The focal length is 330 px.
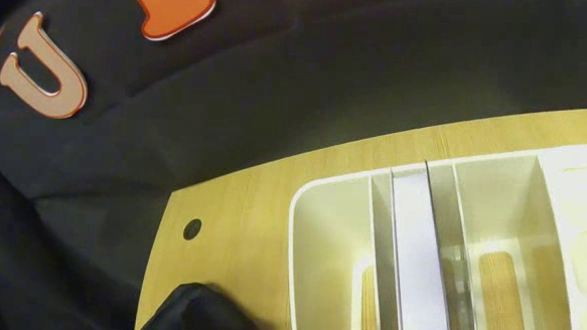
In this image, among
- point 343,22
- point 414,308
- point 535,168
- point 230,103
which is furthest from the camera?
point 230,103

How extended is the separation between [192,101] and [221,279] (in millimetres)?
344

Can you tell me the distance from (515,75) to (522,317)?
0.379 m

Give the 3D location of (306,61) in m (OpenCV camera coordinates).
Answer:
(0.008, -0.160, 0.428)

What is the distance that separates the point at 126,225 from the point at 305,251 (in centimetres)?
53.8

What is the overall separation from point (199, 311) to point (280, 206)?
0.250m

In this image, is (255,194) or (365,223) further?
(255,194)

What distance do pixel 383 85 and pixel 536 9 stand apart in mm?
247

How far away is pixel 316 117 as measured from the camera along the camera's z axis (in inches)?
21.16

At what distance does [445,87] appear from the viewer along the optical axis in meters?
0.435

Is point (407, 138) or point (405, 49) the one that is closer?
point (405, 49)

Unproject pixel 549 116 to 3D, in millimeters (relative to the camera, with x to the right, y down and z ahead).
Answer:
(427, -126, 437)

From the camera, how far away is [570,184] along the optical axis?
201mm

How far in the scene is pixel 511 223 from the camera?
0.309m

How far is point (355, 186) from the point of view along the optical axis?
1.031 feet

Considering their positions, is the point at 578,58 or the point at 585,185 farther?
the point at 578,58

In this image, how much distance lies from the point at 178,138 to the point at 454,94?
19.41 inches

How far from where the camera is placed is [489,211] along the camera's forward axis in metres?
0.301

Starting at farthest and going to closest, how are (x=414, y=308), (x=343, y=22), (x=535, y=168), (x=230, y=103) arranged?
(x=230, y=103) > (x=343, y=22) > (x=535, y=168) > (x=414, y=308)

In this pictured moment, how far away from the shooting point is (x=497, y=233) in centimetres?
32.8

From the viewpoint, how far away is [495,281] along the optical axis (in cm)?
30.2

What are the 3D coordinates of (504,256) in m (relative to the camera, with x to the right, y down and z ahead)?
(0.254, 0.120, 0.318)

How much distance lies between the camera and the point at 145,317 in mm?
611
